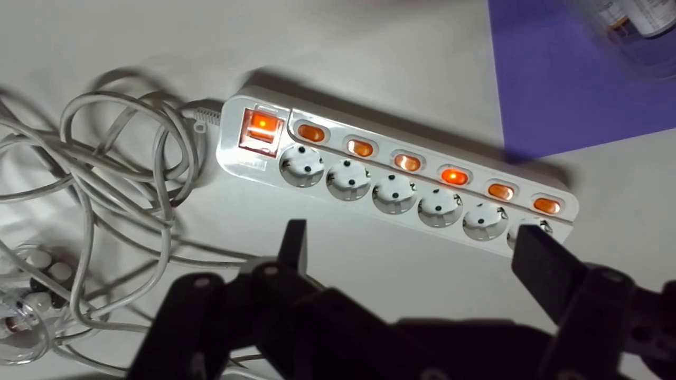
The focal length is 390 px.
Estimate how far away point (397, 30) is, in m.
0.315
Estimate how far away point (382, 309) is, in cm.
44.9
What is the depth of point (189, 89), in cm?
34.9
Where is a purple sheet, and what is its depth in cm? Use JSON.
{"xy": [578, 103], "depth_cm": 32.8}
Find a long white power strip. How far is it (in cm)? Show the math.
Location: (297, 145)
Edge pixels: (220, 123), (570, 229)
Size in pixels = sqrt((570 - 220)^2 + (229 - 123)^2) = 366 px
True size: about 31.2 cm
Distance = focal length * true size / size in pixels = 390 * 31.2 / 366 = 33.2 cm
